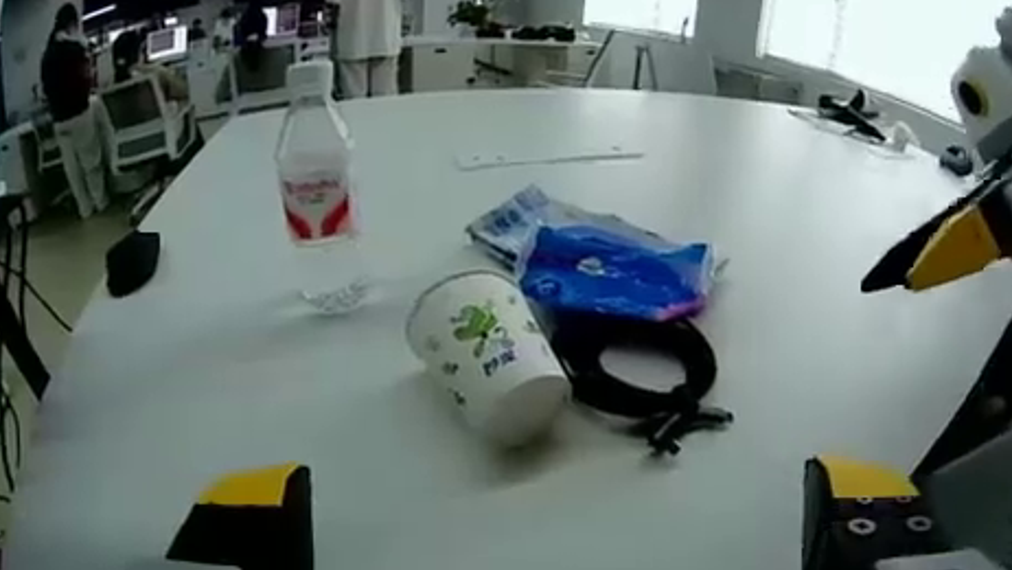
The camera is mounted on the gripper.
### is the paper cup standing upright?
No, it's tipped over.

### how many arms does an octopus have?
Eight

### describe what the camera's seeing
A white table in an office or lab with a clear bottle, a tipped paper cup, a blue plastic packet and a coiled black cable, with black and yellow gripper parts at the edges.

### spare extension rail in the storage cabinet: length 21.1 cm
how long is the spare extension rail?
21.1 cm

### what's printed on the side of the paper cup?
It has a green leafy design with small dark marks scattered around it.

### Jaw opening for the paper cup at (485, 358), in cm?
5.8

